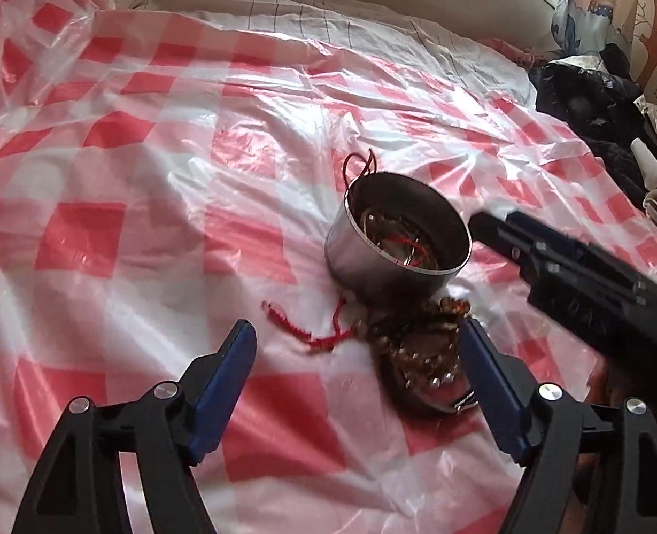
Q1. Depth estimate for pixel (x=559, y=98), please.
A1. 62.7 centimetres

Q2. Find which of pixel (x=630, y=288) and pixel (x=151, y=55) lies farther from the camera.
A2. Pixel (x=151, y=55)

Q3. does pixel (x=461, y=201) sit further than 60 centimetres away from the lens
Return a boolean.
A3. False

Q4. Pixel (x=350, y=434) from pixel (x=461, y=201), distance?
A4. 25.5 centimetres

Q5. Which of pixel (x=350, y=434) and pixel (x=514, y=430) is at the greater distance from the camera?
A5. Pixel (x=350, y=434)

Q6. How far back from the lens is pixel (x=577, y=109)?
A6. 60.8 centimetres

